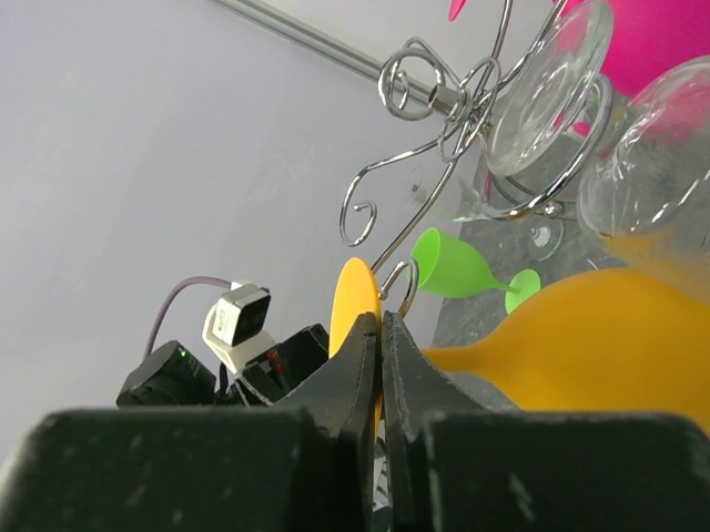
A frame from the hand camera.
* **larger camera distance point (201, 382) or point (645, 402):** Point (201, 382).
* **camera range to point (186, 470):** 32 millimetres.
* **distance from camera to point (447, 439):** 32 millimetres.
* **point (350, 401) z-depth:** 81 millimetres.
